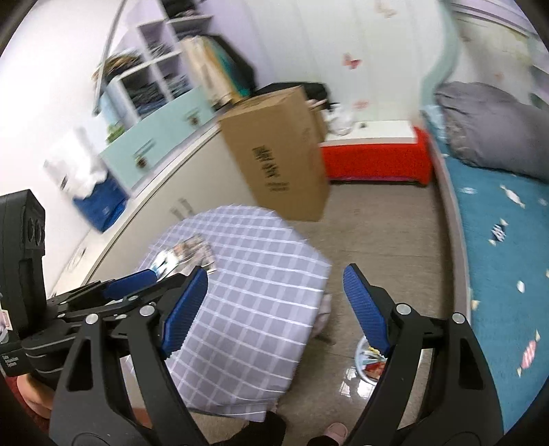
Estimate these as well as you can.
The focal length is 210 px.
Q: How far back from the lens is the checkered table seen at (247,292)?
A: 40.2 cm
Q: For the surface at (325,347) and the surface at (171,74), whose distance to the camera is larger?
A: the surface at (171,74)
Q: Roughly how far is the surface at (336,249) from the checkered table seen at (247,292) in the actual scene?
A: 92.1 cm
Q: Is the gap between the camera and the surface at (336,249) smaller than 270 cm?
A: yes
